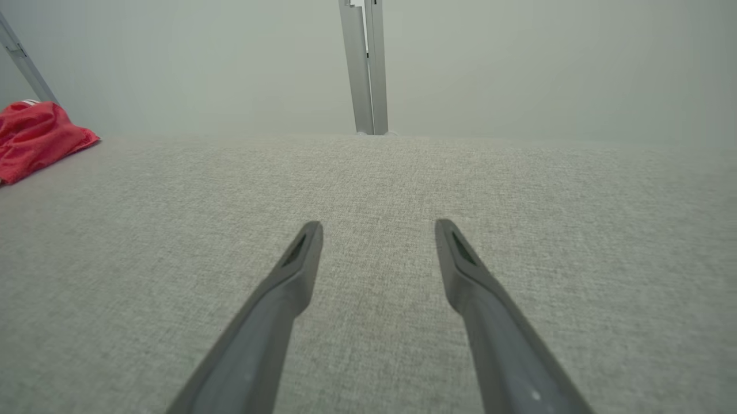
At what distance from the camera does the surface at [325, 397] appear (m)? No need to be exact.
0.09 m.
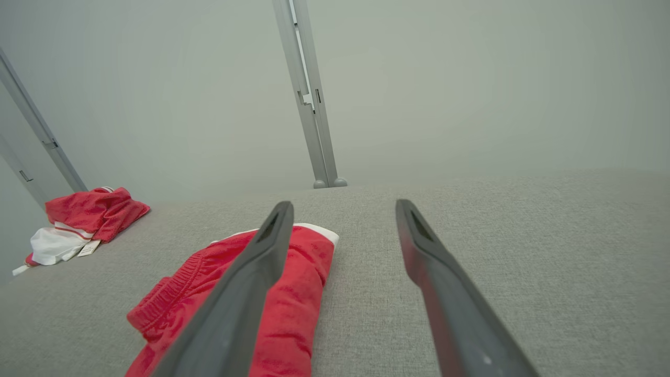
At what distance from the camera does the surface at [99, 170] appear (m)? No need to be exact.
0.94 m.
